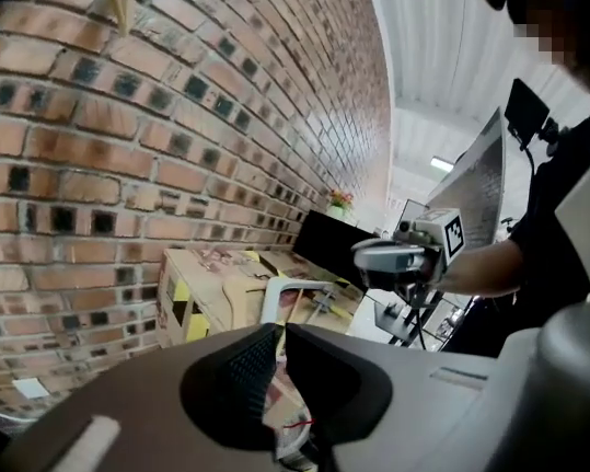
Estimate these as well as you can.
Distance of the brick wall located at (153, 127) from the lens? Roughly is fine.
approx. 8in

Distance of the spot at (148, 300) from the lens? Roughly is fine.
approx. 12in

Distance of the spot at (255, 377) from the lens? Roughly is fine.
approx. 3in

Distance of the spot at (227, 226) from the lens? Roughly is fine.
approx. 18in

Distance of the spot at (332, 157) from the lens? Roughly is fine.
approx. 31in

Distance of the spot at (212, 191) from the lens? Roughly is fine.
approx. 15in

